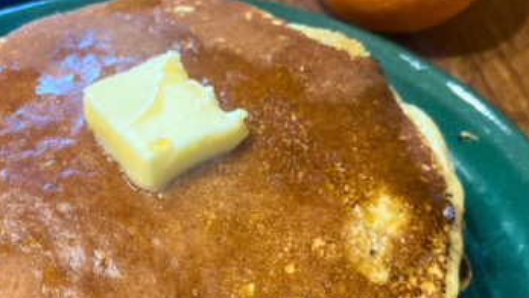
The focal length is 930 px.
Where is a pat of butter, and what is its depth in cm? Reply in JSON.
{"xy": [160, 120], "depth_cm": 23.1}
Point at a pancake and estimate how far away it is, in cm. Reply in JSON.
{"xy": [174, 282], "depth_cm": 22.2}
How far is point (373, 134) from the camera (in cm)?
24.7
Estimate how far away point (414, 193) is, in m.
0.238
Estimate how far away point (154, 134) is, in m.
0.229
